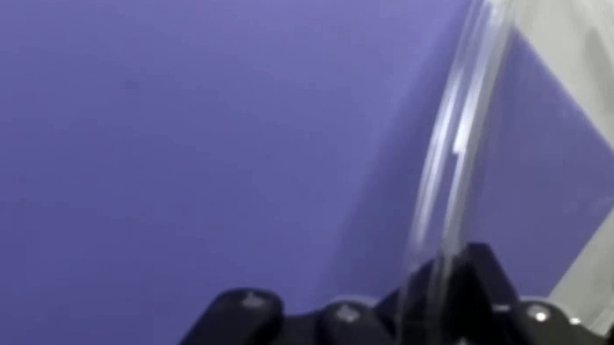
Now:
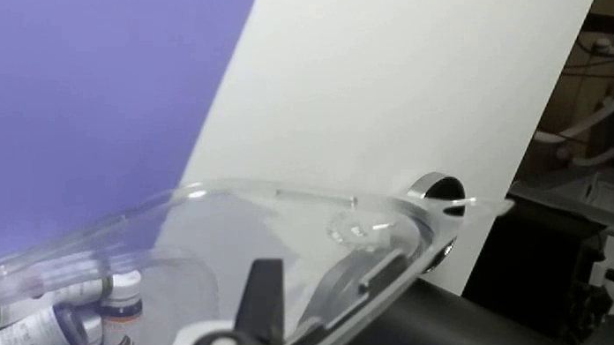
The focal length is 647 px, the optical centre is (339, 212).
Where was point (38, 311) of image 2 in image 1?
out of view
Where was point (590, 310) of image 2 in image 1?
out of view
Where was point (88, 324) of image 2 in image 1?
out of view
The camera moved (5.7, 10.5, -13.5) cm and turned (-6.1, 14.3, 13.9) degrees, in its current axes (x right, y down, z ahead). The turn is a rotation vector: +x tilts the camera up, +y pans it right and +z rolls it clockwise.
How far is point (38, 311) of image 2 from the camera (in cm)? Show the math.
In image 1: out of view, so can't triangulate
Depth by eye: about 30.0 cm
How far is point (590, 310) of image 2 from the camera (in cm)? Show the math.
In image 1: out of view, so can't triangulate
Depth by eye: about 210.1 cm
